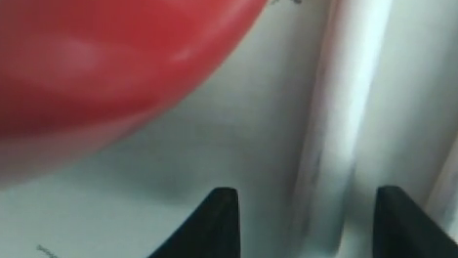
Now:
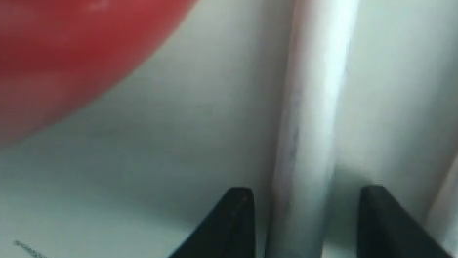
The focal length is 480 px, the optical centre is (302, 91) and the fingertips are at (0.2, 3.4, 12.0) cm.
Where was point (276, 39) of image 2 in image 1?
[301, 67]
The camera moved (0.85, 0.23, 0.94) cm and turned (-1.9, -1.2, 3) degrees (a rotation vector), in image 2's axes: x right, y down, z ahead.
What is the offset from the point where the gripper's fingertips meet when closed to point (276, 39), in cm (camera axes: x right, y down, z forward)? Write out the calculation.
In image 1: (301, 67)
Lens distortion: small
With the camera's turn undone = (301, 67) rotated by (1.9, 1.2, -3) degrees = (309, 51)
Disparity in x = 309 - 276 = 33 px
Pixels from centre = 309 - 302 = 7 px
Depth = (focal length * move right - pixels from centre * move ahead) / disparity = (480 * 0.85 - 7 * 0.94) / 33 = (408 - 6.58) / 33 = 401.42 / 33 = 12.2 cm
Right of the camera = (x - centre x) * depth / focal length = (276 - 302) * 12.2 / 480 = -0.7 cm
Down from the camera = (y - centre y) * depth / focal length = (39 - 91) * 12.2 / 480 = -1.3 cm
From the fingertips = (right, down, depth) - fingertips = (-0.7, -1.3, 12.2) - (0.2, 3.4, 12.0) = (-0.9, -4.7, 0.2) cm
Between the fingers? no
